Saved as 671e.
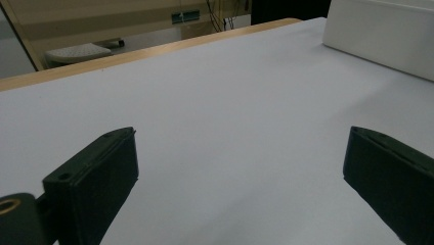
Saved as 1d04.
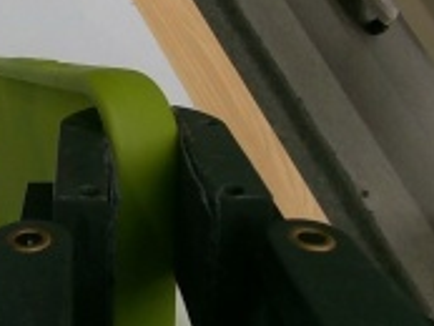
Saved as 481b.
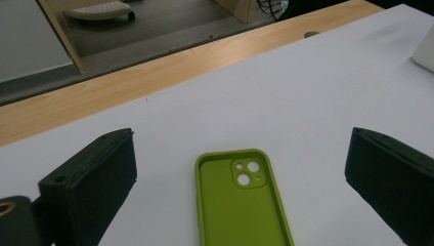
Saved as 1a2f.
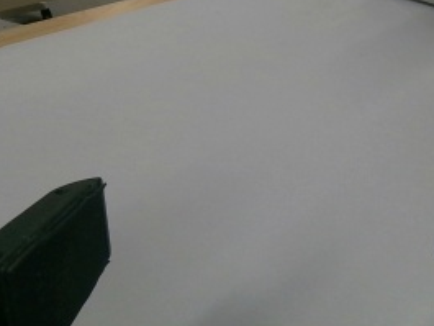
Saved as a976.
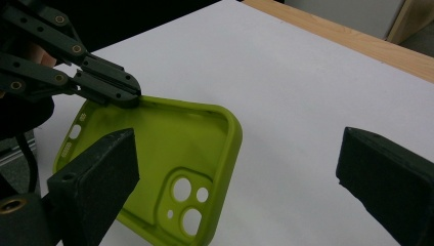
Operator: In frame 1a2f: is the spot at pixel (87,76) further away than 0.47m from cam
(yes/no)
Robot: No
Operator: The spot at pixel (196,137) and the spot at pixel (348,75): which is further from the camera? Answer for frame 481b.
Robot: The spot at pixel (348,75) is the more distant one.
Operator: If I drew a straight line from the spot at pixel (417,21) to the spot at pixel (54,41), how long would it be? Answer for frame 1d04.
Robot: 1.173m
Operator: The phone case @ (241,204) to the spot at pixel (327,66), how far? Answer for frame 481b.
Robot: Estimated: 0.266m.
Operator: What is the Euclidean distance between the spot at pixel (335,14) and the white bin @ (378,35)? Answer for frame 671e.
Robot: About 0.084m.
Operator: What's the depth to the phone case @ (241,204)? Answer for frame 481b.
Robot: It's 0.206m away.
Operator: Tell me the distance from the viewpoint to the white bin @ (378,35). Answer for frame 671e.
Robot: About 0.368m from the camera.
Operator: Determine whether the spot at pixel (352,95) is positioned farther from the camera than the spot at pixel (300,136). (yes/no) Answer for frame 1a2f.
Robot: Yes
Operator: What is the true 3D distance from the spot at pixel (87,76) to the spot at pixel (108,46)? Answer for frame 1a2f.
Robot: The distance is about 0.053m.
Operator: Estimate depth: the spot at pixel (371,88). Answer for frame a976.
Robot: It's roughly 0.311m from the lens.
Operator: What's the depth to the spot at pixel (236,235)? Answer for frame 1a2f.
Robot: The depth is 0.167m.
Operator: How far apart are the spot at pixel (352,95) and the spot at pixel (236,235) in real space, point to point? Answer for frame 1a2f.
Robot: approx 0.149m
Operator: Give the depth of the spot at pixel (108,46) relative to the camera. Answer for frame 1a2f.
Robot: Around 0.321m.
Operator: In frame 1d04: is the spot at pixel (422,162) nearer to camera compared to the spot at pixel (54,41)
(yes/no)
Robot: No
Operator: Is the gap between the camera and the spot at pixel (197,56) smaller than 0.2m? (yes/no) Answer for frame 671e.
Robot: No
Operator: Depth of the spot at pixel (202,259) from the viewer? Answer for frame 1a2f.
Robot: The spot at pixel (202,259) sits about 0.158m away.
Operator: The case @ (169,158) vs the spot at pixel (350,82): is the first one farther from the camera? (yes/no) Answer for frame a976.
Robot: No
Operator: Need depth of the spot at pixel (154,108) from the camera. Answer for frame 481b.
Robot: About 0.279m.
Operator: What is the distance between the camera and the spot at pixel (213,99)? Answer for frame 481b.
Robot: Roughly 0.294m.
